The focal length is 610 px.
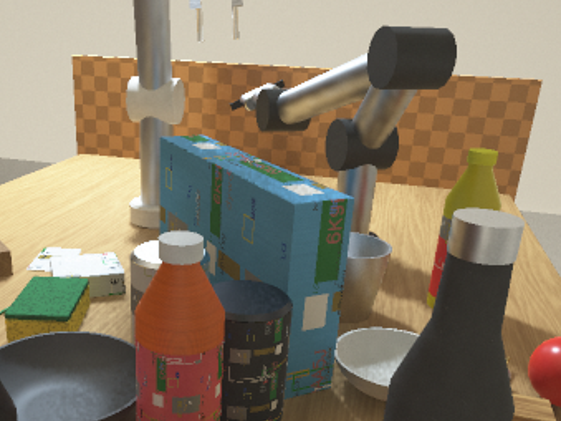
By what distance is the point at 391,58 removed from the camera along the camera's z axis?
711 millimetres

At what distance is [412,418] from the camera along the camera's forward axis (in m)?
0.296

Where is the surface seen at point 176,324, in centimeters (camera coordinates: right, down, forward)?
(-6.7, 7.3, 38.7)

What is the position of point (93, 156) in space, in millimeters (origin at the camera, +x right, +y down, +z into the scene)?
(-447, -129, 1454)

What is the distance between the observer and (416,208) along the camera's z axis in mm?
1187

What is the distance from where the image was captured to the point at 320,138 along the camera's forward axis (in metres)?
1.368

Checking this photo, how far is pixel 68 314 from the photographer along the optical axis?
586mm

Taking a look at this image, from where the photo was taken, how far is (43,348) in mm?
531

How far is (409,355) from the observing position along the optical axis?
0.311 metres

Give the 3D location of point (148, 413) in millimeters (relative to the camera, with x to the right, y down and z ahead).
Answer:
(-92, 141, 410)

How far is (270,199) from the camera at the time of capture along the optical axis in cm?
51.3

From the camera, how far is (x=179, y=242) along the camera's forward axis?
0.392 meters
